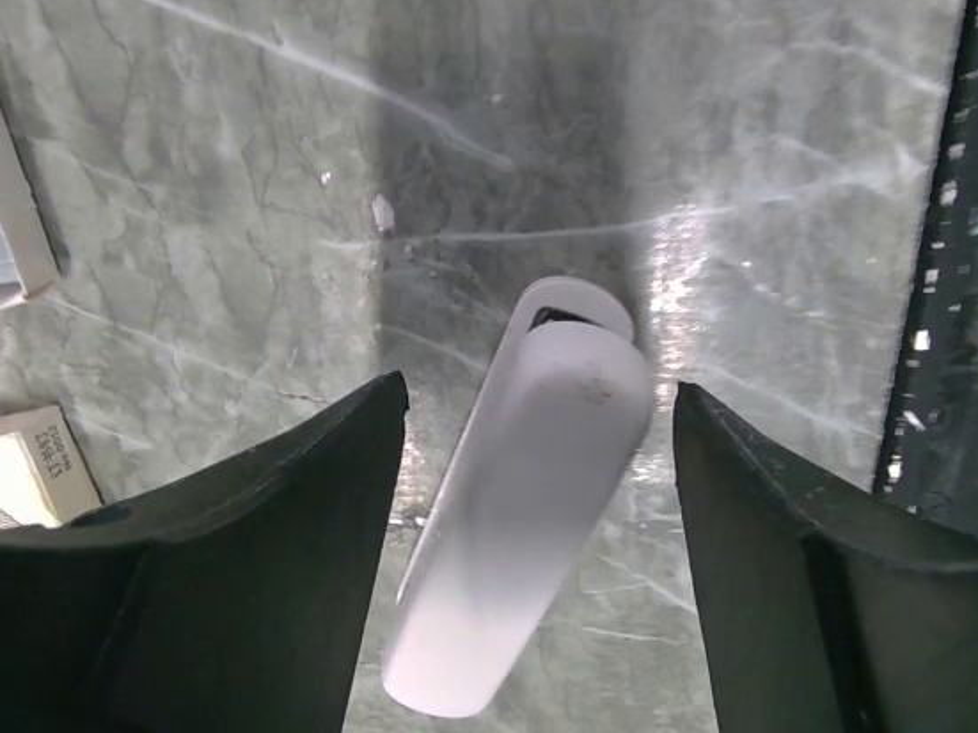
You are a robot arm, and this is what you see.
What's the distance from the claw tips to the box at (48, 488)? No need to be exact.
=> 0.12 meters
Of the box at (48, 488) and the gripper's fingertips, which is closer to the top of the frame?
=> the gripper's fingertips
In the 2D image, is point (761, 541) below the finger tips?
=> yes
